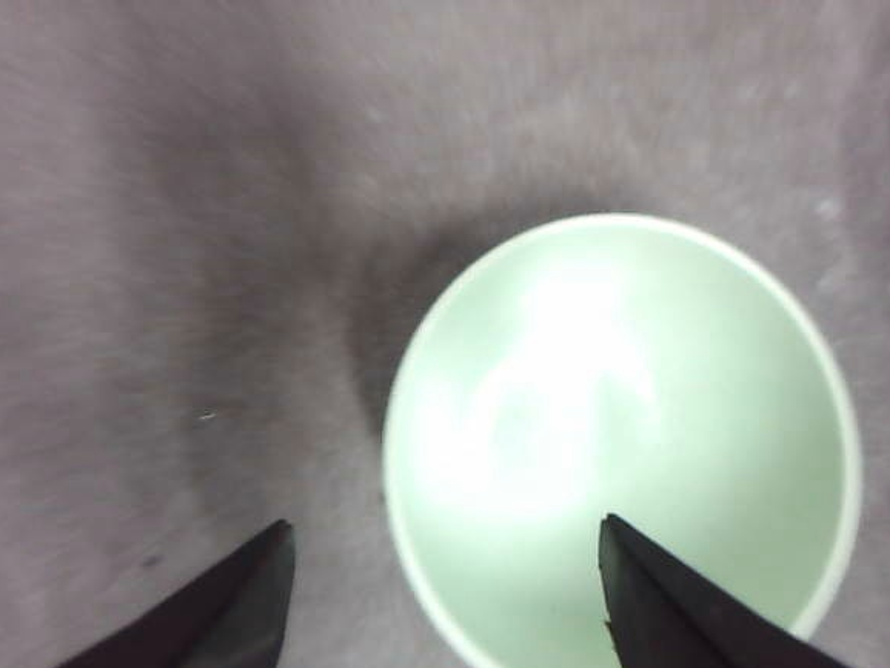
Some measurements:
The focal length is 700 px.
Query: Are my fingertips within 30 cm of the green bowl at (x=615, y=365)? Yes or no?
Result: Yes
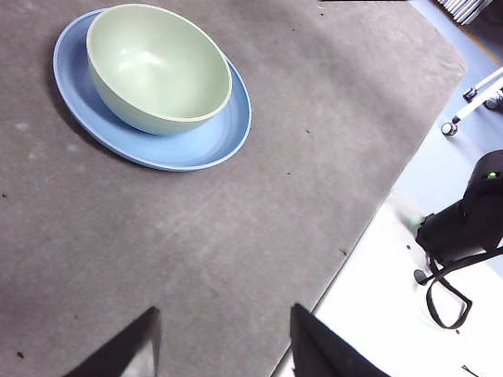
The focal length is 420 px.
Query: Are my fingertips within 16 cm of the bowl at (x=161, y=74)? Yes or no?
Result: No
